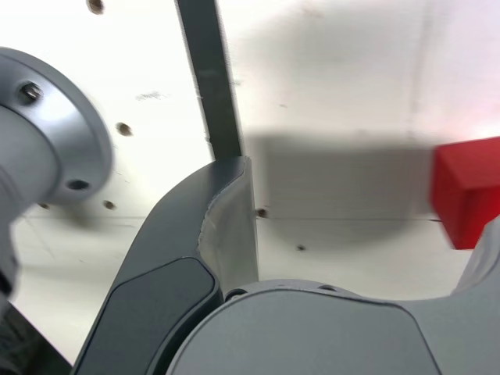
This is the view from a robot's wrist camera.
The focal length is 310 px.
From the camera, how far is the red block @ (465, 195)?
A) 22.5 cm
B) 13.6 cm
B
